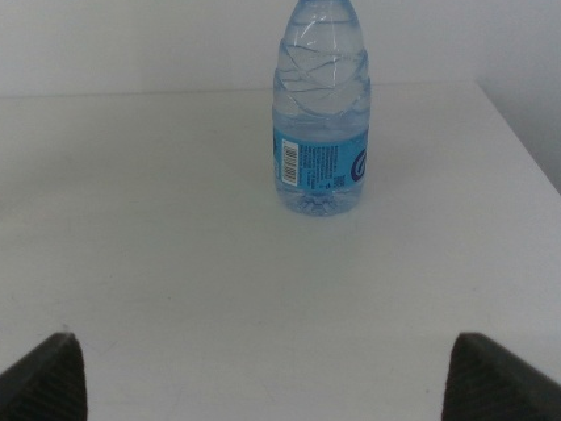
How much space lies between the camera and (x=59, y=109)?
577mm

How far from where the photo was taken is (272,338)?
0.33m

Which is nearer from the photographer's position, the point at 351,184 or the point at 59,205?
the point at 351,184

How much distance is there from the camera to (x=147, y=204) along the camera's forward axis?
44.3 cm

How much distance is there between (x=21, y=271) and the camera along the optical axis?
379mm

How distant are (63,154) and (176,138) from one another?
3.91 inches

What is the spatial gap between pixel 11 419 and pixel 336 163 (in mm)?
330

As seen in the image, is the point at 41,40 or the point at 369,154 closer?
the point at 369,154

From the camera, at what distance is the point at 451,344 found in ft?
1.09

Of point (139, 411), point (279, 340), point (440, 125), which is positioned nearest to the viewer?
point (139, 411)

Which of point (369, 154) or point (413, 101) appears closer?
point (369, 154)

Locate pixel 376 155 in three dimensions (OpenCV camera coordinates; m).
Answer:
(0.080, -0.045, 0.505)

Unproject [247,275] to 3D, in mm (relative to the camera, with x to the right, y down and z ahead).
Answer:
(-21, 42, 378)

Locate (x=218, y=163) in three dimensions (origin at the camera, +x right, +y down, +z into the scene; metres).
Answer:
(-0.051, -0.039, 0.493)

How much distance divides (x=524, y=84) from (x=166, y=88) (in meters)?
0.37

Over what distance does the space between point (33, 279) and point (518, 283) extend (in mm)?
303

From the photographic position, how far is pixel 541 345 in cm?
33.2

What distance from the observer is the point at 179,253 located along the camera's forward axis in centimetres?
39.6

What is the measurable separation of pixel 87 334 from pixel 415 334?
0.19 metres

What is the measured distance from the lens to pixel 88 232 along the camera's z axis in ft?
1.36

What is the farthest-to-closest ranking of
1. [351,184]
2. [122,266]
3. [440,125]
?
[440,125] > [351,184] > [122,266]

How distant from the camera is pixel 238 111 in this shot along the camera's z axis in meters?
0.58

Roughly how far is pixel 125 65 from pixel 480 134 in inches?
13.79
